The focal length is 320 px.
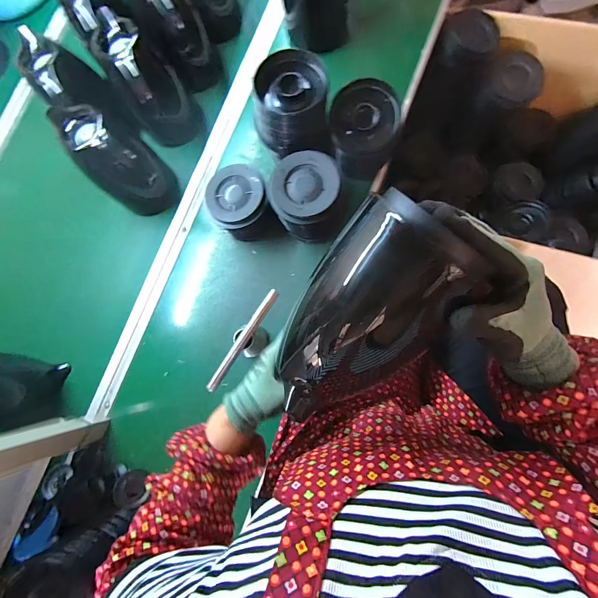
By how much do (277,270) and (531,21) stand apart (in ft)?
2.71

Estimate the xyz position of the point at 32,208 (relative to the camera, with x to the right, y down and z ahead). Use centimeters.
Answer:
(-58.4, -19.9, 70.8)

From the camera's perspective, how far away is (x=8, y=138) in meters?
0.76

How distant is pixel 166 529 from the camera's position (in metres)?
0.34

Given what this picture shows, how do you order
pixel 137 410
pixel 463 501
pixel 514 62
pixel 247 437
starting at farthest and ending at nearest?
pixel 514 62, pixel 137 410, pixel 247 437, pixel 463 501

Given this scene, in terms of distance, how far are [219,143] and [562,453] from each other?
745mm

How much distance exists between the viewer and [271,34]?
0.71 m

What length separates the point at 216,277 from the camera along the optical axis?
0.66m

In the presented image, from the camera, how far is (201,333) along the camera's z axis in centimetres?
64.0

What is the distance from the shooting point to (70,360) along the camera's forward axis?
0.66 m

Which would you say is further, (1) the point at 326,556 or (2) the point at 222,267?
(2) the point at 222,267

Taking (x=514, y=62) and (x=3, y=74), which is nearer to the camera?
(x=514, y=62)

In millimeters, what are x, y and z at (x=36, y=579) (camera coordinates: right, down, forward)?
(-346, 370, 427)

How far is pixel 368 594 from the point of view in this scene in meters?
0.20

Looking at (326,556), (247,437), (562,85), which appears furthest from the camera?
(562,85)

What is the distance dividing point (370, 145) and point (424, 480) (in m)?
0.52

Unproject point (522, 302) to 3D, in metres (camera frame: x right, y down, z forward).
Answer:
(0.179, 0.002, 0.259)

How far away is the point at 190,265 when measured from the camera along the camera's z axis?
66.7 cm

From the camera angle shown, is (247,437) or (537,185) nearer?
(247,437)

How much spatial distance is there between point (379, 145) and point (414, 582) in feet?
1.90

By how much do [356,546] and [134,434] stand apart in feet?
1.76

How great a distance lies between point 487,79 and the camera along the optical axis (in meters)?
0.72

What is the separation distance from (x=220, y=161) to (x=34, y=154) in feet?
1.44
